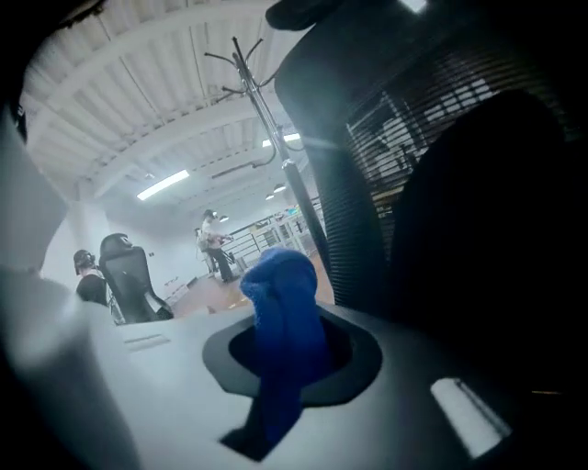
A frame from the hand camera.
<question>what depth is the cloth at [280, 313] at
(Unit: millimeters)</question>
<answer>75</answer>
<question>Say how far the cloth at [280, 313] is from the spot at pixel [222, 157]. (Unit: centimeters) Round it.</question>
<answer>441</answer>
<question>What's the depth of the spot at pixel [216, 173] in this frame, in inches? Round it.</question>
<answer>147</answer>
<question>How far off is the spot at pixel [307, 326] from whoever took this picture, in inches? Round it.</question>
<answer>3</answer>
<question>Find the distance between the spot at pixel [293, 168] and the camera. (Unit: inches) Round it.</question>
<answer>18</answer>
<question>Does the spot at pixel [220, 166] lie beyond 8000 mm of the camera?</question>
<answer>No</answer>
